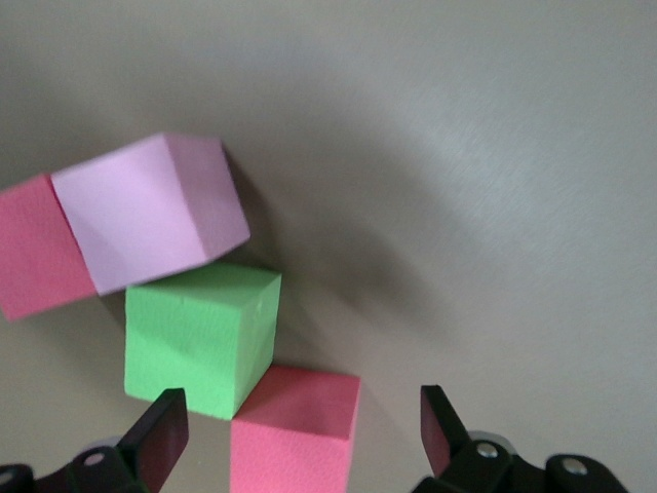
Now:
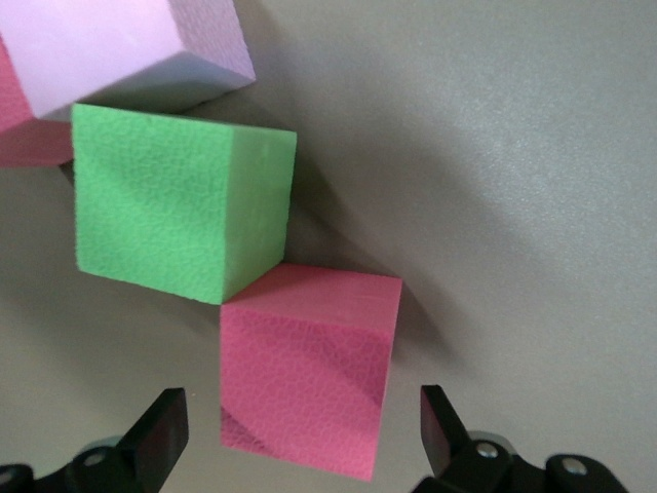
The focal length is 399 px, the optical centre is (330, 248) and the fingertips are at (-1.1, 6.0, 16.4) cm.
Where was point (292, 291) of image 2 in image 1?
[278, 399]
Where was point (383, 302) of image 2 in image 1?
[346, 407]
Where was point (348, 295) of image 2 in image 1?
[320, 402]
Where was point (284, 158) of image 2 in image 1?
[272, 301]
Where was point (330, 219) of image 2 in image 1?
[304, 332]
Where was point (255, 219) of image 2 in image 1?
[252, 352]
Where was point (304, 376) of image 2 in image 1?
[291, 468]
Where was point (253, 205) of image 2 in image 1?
[251, 344]
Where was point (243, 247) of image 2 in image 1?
[245, 374]
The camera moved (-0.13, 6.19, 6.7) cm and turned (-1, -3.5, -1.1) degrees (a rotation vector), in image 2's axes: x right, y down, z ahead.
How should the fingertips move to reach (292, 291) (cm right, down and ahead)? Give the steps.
Same point in image 1: (278, 399)
Lens distortion: small
With the camera's turn undone = (278, 399) rotated by (1, 3.5, 1.1) degrees = (300, 389)
Shift in y = 389 − 291 = 98 px
Pixels from centre = 389 − 248 = 141 px
Depth = (focal length × move down − pixels from centre × move ahead) / shift = (399 × 6.19 − 141 × 6.7) / 98 = (2469.81 − 944.7) / 98 = 1525.11 / 98 = 15.6 cm
Right of the camera = (x − centre x) × depth / focal length = (292 − 330) × 15.6 / 399 = -1.5 cm
Down from the camera = (y − centre y) × depth / focal length = (291 − 248) × 15.6 / 399 = 1.7 cm
Offset = (right, down, depth) − fingertips = (-1.5, 1.7, 15.6) − (-1.1, 6.0, 16.4) = (-0.4, -4.3, -0.8) cm
Would closing now pinch that exact spot? no
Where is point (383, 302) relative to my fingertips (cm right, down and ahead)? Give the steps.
Same point in image 1: (346, 407)
Lens distortion: small
With the camera's turn undone = (346, 407) rotated by (1, 3.5, 1.1) degrees = (367, 400)
Shift in y = 400 − 302 = 98 px
Pixels from centre = 400 − 248 = 152 px
Depth = (focal length × move down − pixels from centre × move ahead) / shift = (399 × 6.19 − 152 × 6.7) / 98 = (2469.81 − 1018.4) / 98 = 1451.41 / 98 = 14.8 cm
Right of the camera = (x − centre x) × depth / focal length = (383 − 330) × 14.8 / 399 = 2.0 cm
Down from the camera = (y − centre y) × depth / focal length = (302 − 248) × 14.8 / 399 = 2.0 cm
Offset = (right, down, depth) − fingertips = (2.0, 2.0, 14.8) − (-1.1, 6.0, 16.4) = (3.1, -4.0, -1.6) cm
Would closing now pinch that exact spot? no
